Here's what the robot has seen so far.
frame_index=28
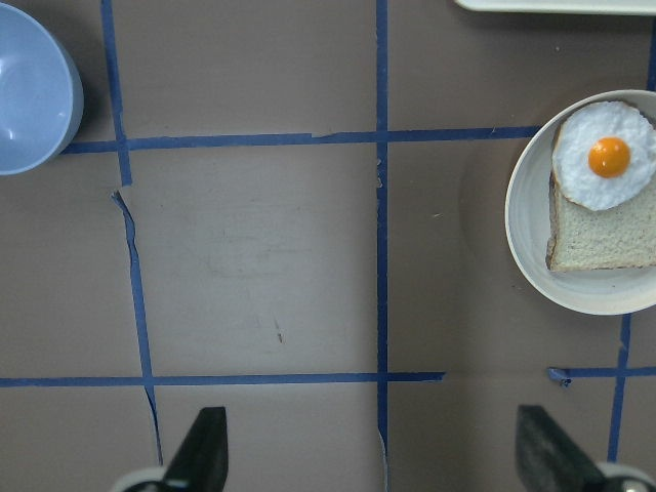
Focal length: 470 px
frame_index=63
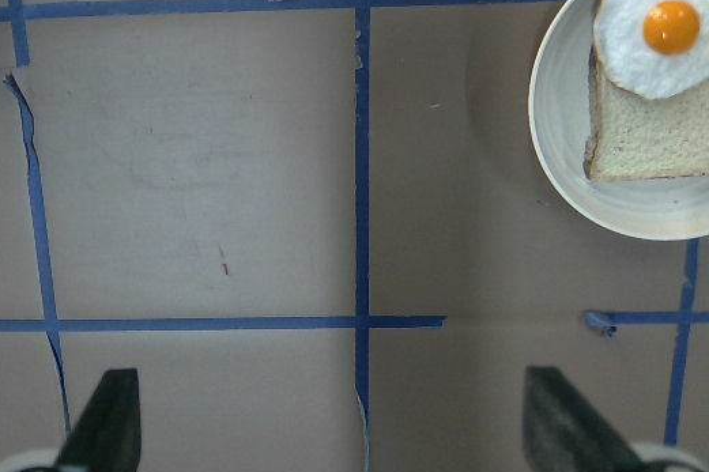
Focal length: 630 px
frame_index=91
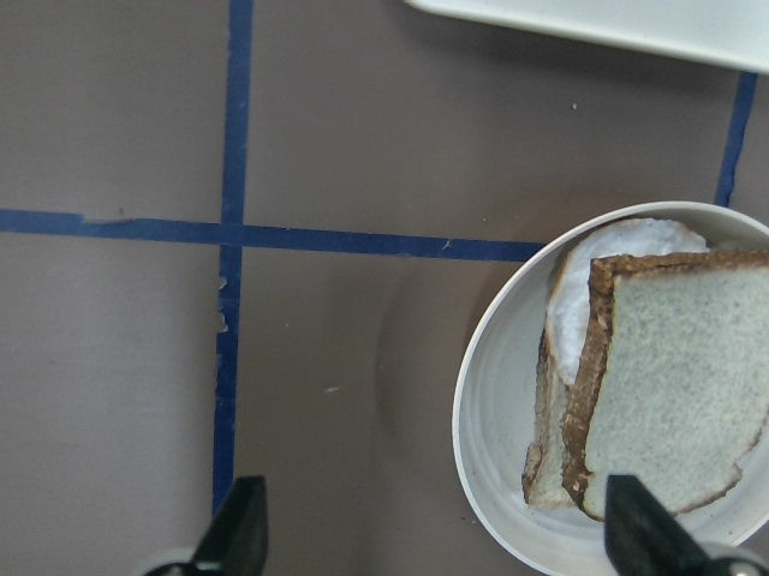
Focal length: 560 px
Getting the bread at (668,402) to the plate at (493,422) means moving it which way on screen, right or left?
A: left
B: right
A
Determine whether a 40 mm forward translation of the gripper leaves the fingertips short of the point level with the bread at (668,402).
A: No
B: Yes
B
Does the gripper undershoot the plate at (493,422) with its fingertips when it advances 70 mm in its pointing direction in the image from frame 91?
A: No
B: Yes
B
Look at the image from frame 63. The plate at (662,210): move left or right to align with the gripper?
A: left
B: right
A
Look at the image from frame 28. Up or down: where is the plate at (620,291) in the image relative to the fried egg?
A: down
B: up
A
